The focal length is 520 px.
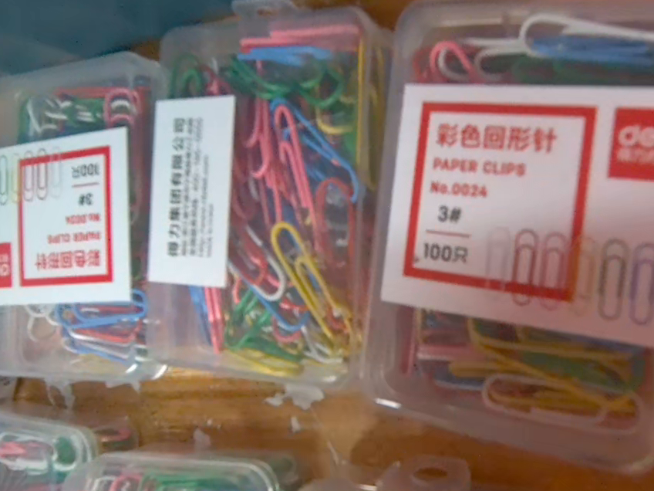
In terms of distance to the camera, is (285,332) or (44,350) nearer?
(285,332)

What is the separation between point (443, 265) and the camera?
0.085 m

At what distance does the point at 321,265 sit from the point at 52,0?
6.6 centimetres

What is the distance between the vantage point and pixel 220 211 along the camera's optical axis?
0.109m

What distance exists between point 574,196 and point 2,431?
0.144 meters

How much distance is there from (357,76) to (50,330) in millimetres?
92

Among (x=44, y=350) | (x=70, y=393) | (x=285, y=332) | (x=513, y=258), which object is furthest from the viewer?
(x=70, y=393)

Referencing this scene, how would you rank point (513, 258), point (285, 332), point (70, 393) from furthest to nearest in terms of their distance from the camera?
1. point (70, 393)
2. point (285, 332)
3. point (513, 258)

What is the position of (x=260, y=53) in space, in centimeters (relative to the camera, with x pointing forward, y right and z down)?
(10.7, -1.2, -3.5)

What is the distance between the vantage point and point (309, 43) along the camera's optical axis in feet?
0.336

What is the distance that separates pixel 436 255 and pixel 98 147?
82mm

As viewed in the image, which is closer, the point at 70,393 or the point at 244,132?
the point at 244,132

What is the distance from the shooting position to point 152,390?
0.149 metres

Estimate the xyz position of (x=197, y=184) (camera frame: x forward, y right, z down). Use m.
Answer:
(0.112, -0.025, -0.012)

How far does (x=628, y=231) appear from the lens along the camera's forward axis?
0.231 feet

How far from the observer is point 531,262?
7.7 centimetres

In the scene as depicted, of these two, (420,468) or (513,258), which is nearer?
(513,258)

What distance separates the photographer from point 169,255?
11.6 cm

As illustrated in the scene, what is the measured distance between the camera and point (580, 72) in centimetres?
7.6

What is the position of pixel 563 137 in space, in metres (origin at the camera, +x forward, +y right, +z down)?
(0.075, 0.037, -0.016)

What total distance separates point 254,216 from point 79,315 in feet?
0.172

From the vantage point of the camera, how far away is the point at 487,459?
0.103 metres
